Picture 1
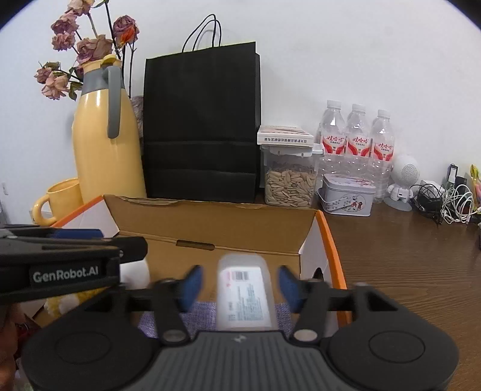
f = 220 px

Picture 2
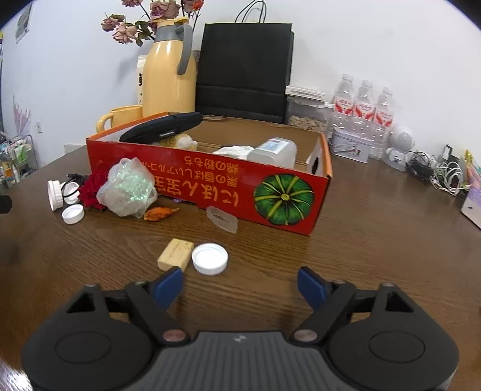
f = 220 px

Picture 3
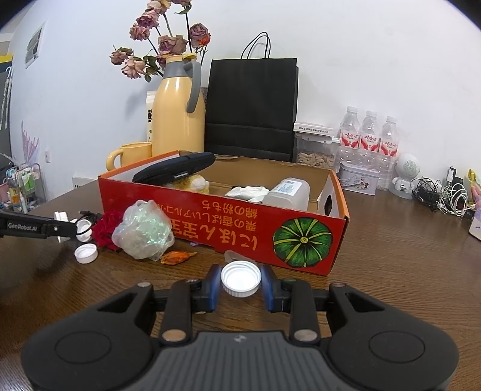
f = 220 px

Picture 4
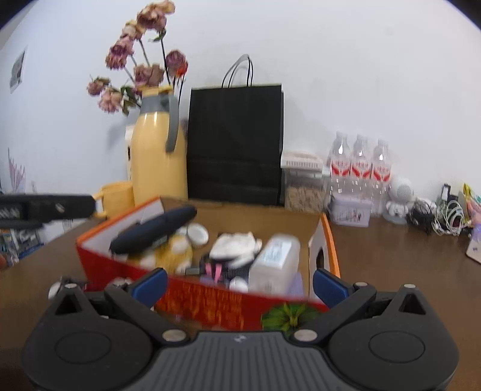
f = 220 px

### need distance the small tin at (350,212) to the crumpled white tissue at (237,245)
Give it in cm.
Around 32.2 centimeters.

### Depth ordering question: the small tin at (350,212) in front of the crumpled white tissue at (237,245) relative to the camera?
No.

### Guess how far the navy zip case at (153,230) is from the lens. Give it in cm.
Around 26.4 centimeters.

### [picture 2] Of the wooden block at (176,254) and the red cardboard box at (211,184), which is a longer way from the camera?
The red cardboard box.

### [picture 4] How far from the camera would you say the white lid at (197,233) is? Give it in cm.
Around 39.8 centimeters.

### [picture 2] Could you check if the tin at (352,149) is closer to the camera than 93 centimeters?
Yes.

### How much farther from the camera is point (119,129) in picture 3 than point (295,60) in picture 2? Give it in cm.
30.8 centimeters.

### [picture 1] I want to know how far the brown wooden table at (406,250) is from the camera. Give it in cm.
Around 30.0 centimeters.

